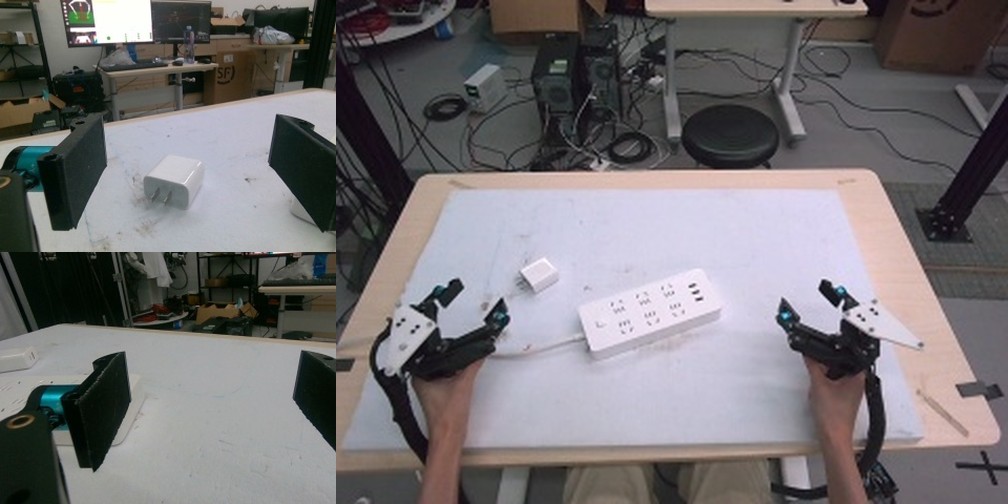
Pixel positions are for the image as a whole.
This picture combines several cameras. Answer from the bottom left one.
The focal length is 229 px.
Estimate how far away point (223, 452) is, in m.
0.190
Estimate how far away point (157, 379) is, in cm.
31.4
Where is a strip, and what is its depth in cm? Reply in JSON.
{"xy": [3, 396], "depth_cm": 24.1}
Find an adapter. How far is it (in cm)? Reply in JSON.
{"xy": [13, 359], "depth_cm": 36.5}
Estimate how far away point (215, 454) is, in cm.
18.8
